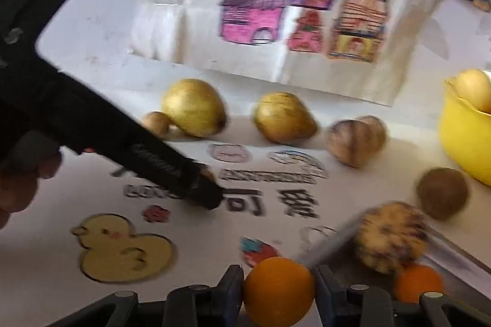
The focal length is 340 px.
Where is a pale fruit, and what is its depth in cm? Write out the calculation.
Location: (193, 105)
Endpoints: (178, 127), (215, 89)
Size in the image = sqrt((215 - 178)^2 + (127 - 89)^2) = 53 px
Actual size: about 4.9 cm
Distance = focal length * actual size / size in the image = 340 * 4.9 / 53 = 31.4 cm
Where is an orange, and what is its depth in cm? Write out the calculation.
Location: (278, 291)
Endpoints: (260, 326), (294, 261)
Size in the image = sqrt((294 - 260)^2 + (326 - 261)^2) = 73 px
Actual size: about 2.9 cm
Distance = focal length * actual size / size in the image = 340 * 2.9 / 73 = 13.5 cm
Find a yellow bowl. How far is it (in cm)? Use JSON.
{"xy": [477, 140], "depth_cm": 37.0}
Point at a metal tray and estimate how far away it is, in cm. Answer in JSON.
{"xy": [469, 281], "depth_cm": 24.0}
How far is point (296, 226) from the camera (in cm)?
25.6
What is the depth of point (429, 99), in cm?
48.8
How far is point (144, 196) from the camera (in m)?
0.238
